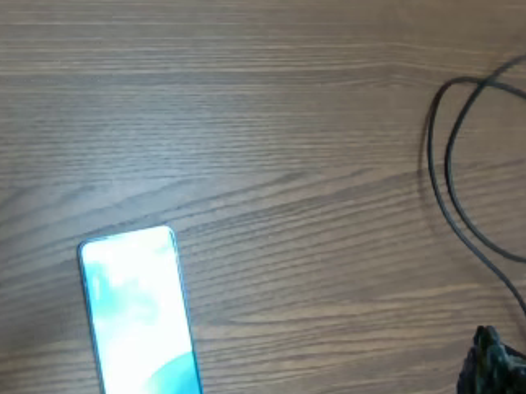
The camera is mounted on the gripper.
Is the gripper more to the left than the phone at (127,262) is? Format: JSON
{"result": false}
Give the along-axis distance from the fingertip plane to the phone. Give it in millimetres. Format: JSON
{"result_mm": 272}
